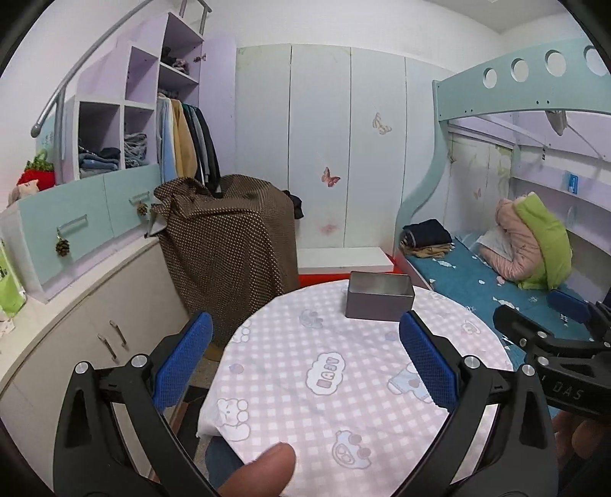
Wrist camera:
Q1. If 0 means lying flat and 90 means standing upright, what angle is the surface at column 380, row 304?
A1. 90 degrees

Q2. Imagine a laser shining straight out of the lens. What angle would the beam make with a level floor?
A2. 22 degrees

